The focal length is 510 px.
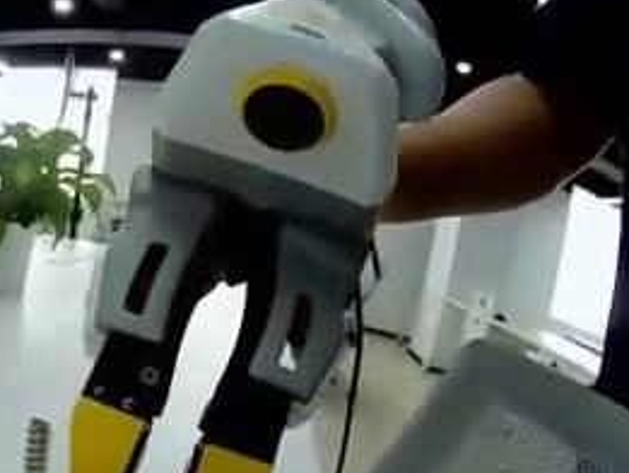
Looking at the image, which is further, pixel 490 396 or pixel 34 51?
pixel 34 51

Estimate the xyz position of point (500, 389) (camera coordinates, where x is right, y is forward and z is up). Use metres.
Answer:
(0.129, 0.314, -0.089)

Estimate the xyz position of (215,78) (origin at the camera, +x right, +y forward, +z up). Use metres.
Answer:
(-0.024, 0.136, 0.044)

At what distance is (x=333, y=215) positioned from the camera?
0.564ft

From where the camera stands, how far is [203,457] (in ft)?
0.404

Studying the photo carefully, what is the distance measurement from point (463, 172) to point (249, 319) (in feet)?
0.756

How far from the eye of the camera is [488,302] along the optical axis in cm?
456.3

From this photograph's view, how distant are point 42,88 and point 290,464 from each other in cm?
570.9

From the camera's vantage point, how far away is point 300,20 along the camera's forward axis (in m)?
0.140

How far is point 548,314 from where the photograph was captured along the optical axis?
4.796m

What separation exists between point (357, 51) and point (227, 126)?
44 mm

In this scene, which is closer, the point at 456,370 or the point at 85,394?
the point at 85,394

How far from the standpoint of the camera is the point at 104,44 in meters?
4.939

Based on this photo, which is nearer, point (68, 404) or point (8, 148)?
point (68, 404)

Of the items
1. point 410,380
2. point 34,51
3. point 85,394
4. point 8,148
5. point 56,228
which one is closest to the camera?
point 85,394

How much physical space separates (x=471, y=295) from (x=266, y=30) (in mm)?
5308

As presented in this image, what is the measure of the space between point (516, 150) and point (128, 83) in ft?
17.992

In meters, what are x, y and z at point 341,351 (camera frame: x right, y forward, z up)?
(0.009, 0.158, -0.035)

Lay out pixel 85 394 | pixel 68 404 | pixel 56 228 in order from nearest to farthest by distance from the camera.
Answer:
pixel 85 394, pixel 68 404, pixel 56 228

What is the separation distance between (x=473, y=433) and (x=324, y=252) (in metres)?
0.208

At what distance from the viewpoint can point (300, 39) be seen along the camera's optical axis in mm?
132

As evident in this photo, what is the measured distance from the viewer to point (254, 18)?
133mm

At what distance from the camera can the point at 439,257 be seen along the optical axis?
210.03 inches
